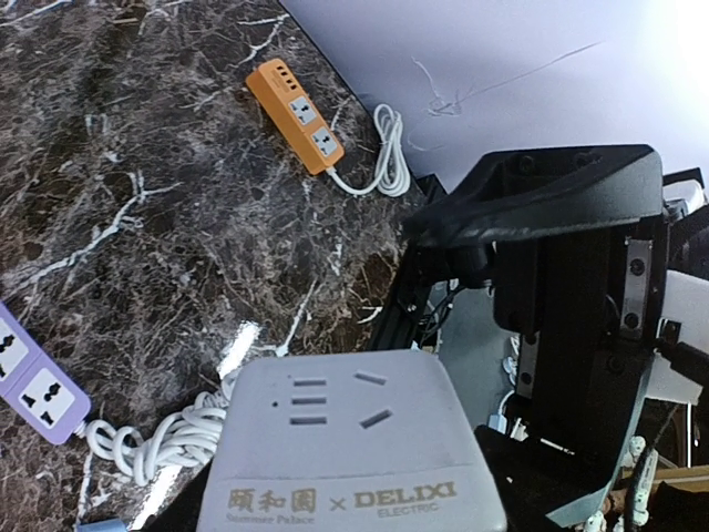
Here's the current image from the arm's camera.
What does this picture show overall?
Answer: A close view of a white socket block near a black gripper, with an orange and a purple power strip lying on a dark marble-patterned surface.
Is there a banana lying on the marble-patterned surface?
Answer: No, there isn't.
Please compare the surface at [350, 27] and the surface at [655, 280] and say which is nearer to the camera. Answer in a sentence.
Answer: The nearer to the camera, of the surface at [350, 27] and the surface at [655, 280], is the surface at [655, 280].
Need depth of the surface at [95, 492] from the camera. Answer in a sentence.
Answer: The distance between the camera and the surface at [95, 492] comes out to 9.1 in.
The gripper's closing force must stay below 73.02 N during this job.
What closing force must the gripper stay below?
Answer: It must stay below 73.02 N.
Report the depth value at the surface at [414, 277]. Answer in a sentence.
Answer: In camera coordinates, the surface at [414, 277] has a depth of 23.5 in.
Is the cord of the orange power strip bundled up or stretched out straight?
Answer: The cord is bundled up in loops.
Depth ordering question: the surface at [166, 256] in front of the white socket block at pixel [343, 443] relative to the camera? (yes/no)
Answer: No.
